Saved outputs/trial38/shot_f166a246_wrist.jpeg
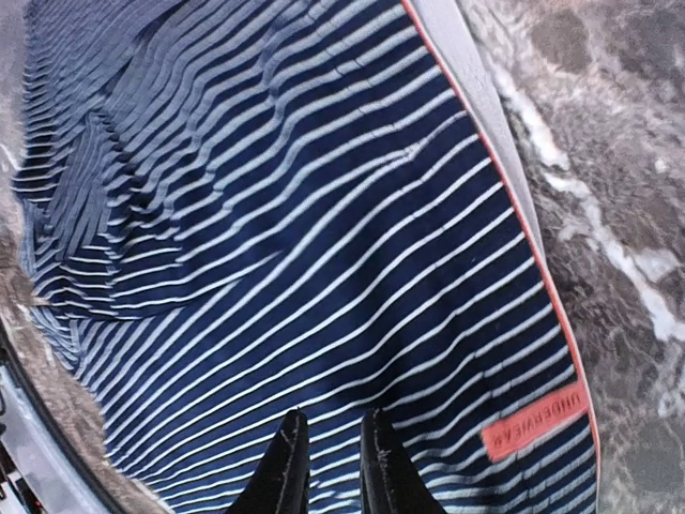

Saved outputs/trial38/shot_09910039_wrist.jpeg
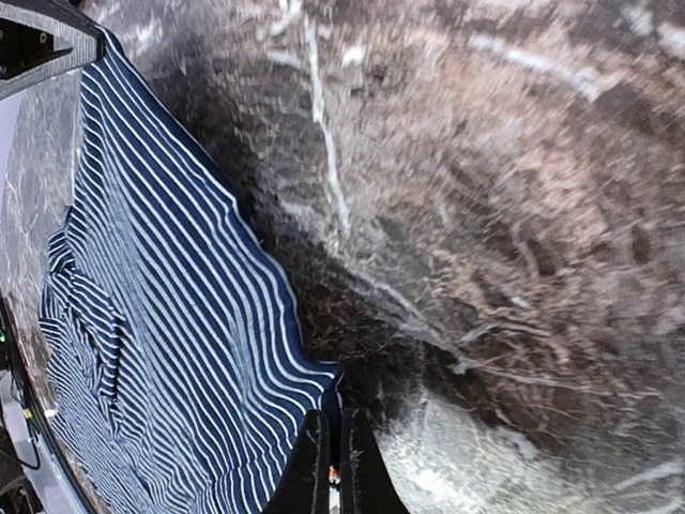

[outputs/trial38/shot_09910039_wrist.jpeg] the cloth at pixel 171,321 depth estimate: 0.14 m.
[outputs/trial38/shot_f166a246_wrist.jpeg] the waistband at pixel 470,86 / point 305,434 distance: 0.10 m.
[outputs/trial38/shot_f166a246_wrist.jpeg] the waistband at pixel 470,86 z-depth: 0.08 m.
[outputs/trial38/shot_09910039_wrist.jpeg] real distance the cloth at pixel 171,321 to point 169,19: 0.17 m.
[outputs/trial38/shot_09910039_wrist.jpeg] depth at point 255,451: 0.12 m.
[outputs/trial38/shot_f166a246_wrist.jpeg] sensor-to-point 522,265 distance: 0.08 m.
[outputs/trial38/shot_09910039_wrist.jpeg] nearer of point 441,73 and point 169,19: Point 441,73.
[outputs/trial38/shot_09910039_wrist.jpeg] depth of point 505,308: 0.09 m.
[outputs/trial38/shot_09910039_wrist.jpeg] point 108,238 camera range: 0.17 m.
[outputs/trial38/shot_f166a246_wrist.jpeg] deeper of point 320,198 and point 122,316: Point 122,316.
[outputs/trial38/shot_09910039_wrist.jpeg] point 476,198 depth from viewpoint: 0.10 m.
